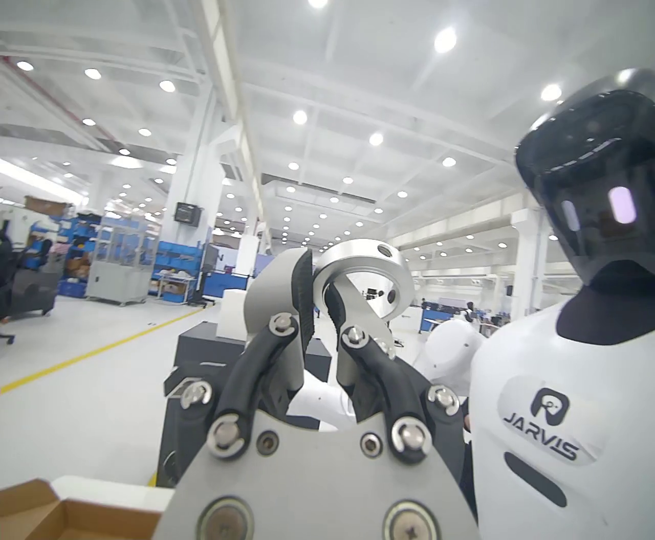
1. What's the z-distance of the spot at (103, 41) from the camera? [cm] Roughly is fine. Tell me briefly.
374 cm or so.
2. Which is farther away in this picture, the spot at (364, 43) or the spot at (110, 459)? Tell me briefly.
The spot at (364, 43) is deeper.
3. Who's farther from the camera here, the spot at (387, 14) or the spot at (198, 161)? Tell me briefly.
I think the spot at (198, 161).
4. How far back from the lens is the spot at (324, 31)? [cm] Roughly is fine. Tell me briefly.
That's 326 cm.
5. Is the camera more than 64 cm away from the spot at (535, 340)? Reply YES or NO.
NO
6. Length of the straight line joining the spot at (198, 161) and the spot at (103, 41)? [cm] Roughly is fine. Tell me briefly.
Roughly 248 cm in a straight line.
